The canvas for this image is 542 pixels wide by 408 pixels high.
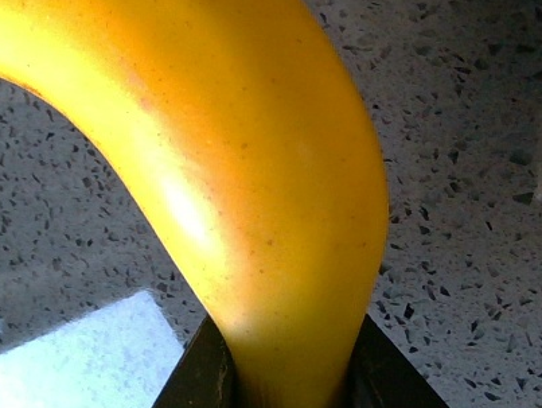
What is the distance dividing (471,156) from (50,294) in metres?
0.114

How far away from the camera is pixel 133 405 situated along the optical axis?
141 millimetres

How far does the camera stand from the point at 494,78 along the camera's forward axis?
0.106m

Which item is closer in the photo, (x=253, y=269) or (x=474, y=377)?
(x=253, y=269)

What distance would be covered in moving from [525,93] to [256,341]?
0.072 meters

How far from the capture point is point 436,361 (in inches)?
4.55

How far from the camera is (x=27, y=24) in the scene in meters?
0.063

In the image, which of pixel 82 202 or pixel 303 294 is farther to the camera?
pixel 82 202

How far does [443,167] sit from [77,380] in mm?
111

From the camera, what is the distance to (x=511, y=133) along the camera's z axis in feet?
0.349

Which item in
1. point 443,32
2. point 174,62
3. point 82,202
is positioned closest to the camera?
point 174,62

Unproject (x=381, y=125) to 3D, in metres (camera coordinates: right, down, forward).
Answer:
(0.023, -0.017, 0.114)

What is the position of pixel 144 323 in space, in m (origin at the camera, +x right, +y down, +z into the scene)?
(-0.033, 0.031, 0.137)

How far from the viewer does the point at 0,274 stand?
15.3 centimetres

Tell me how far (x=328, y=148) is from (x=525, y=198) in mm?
59

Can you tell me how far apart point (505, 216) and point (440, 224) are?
12mm

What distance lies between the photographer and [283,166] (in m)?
0.065

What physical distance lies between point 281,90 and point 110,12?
0.073 ft

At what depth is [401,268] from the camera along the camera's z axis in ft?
0.381

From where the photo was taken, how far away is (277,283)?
69 millimetres

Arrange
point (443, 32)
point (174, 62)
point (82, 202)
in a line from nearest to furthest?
1. point (174, 62)
2. point (443, 32)
3. point (82, 202)

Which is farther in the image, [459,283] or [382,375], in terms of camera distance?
[459,283]

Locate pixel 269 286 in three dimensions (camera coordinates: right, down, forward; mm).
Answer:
(0, 11, 70)
